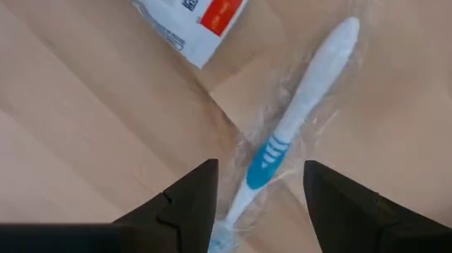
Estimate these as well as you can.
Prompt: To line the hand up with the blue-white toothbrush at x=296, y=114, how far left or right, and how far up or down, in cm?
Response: 1.7 cm right, 1.3 cm up

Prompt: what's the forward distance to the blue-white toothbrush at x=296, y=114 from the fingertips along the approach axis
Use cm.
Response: 3.1 cm

